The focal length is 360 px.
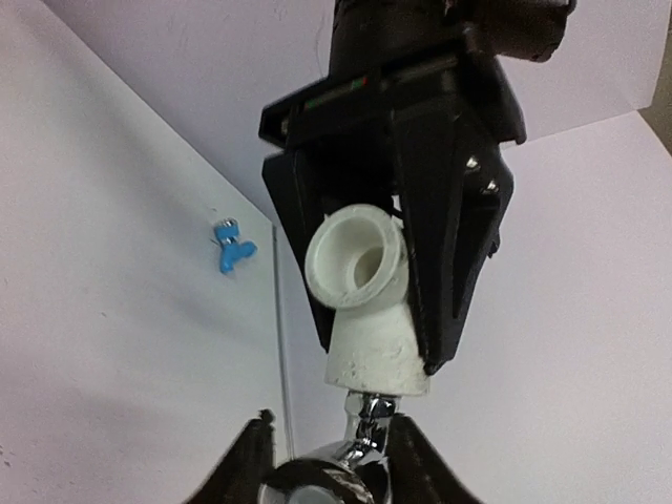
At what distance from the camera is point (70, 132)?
1.105 feet

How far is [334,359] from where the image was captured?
0.382 feet

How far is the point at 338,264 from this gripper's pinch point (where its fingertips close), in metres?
0.053

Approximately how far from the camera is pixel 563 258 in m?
0.558

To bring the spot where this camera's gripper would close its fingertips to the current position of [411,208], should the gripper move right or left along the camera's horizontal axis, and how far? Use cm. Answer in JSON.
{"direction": "right", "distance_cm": 2.1}

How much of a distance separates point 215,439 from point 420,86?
1.544ft

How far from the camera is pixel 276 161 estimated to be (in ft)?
0.437

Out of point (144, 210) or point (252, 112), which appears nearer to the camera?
point (144, 210)

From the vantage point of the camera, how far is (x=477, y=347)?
0.564 m

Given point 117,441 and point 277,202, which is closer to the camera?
point 277,202

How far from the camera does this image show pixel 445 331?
0.107 meters

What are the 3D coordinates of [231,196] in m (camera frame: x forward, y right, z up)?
(0.671, -0.185, 0.107)

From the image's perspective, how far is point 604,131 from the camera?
61.3cm

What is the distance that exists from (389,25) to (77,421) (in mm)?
378

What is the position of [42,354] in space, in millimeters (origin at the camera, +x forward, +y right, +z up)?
(246, -257, -91)

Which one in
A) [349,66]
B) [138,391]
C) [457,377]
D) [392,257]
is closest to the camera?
[392,257]

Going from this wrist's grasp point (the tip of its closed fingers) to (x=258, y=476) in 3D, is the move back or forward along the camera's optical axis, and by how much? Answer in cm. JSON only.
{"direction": "back", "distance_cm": 2.8}

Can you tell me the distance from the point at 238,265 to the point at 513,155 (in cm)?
60.5

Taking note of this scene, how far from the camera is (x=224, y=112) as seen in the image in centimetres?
55.4

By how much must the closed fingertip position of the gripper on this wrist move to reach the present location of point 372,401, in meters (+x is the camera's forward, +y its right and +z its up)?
(0.013, 0.011, 0.005)

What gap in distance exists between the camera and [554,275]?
55.3 centimetres

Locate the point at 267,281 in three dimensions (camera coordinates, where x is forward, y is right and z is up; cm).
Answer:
(69.7, -11.9, -5.7)

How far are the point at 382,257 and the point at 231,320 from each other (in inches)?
19.17

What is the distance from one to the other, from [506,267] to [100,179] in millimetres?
650

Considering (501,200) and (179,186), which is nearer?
(501,200)

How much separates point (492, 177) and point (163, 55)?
1.701 ft

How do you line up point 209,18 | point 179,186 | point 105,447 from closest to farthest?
point 105,447, point 209,18, point 179,186
